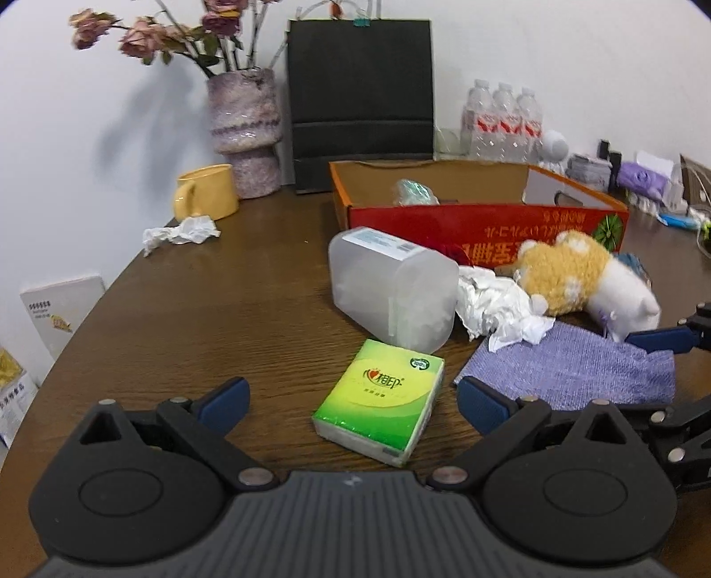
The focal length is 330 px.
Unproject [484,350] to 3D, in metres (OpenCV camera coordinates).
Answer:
(0.086, 0.035, 0.208)

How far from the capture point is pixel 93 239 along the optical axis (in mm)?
650

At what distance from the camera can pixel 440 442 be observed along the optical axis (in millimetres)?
161

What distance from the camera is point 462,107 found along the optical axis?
0.627 m

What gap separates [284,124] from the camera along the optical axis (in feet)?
1.862

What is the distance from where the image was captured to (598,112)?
63.0cm

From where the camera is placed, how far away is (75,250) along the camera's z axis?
0.653 meters

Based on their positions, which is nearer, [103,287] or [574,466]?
[574,466]

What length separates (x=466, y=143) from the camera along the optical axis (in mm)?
641

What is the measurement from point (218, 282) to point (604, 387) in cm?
34.1

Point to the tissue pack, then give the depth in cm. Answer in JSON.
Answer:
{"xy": [380, 414], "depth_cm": 15.4}

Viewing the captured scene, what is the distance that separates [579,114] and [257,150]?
0.811 metres

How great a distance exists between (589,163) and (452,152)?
392 mm

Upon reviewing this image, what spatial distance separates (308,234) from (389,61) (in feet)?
1.177

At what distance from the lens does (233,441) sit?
0.165 m

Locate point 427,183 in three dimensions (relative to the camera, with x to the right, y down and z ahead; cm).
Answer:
(10.8, -17.1, 47.0)

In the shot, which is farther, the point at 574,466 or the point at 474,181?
the point at 474,181

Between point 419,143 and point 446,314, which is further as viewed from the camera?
point 419,143
